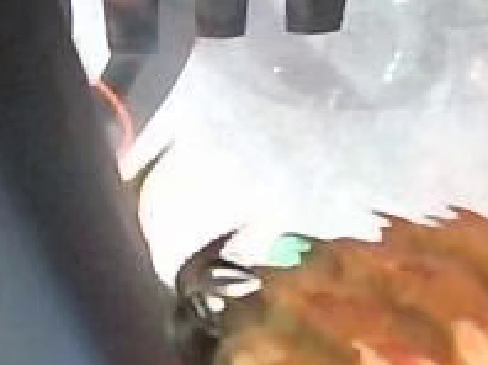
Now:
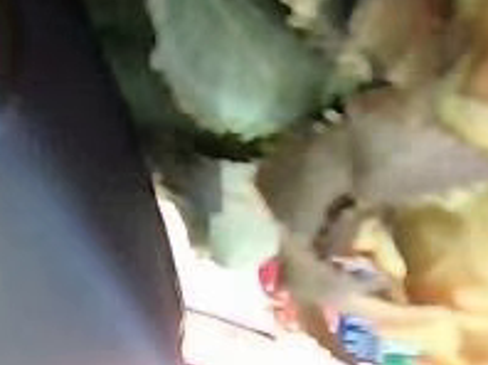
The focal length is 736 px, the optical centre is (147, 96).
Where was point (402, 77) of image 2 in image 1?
moved
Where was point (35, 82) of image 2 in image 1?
on the gripper
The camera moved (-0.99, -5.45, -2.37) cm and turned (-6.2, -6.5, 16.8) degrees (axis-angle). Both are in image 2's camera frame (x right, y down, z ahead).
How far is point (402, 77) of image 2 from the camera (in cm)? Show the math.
In image 1: it moved, so can't triangulate
Estimated depth: about 9.2 cm
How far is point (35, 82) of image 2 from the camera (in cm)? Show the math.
In image 1: it moves with the camera, so can't triangulate
Estimated depth: about 6.1 cm
